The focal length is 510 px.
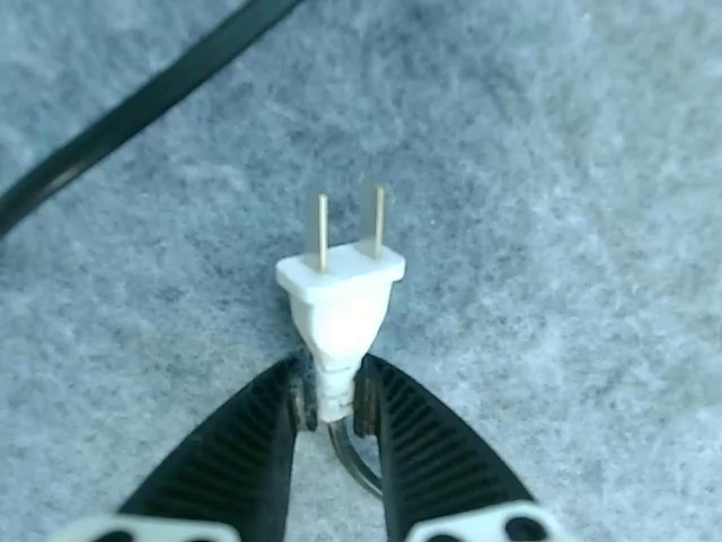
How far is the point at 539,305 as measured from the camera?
4.53 inches

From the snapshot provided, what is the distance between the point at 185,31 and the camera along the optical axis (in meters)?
0.094

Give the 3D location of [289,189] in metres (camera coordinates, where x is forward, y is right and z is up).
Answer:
(0.105, -0.018, 0.017)

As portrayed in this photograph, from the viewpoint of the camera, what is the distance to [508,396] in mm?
123

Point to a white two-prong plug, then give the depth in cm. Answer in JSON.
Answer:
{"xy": [339, 289], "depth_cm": 9.6}

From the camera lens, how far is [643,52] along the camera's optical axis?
0.318 ft

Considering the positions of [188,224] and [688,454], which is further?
[688,454]

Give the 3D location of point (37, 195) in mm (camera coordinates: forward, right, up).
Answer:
(100, -66, 15)

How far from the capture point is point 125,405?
122 millimetres

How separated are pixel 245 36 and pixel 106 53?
27 millimetres

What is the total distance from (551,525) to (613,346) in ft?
0.189

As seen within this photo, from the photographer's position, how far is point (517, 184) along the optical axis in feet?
0.345

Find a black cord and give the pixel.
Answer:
(125,107)

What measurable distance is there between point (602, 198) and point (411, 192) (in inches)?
1.58

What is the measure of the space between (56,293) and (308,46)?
75 mm

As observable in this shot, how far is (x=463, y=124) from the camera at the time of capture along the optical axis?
101 millimetres

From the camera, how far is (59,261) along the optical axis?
10.9 cm

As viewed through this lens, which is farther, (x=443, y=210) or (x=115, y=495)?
(x=115, y=495)
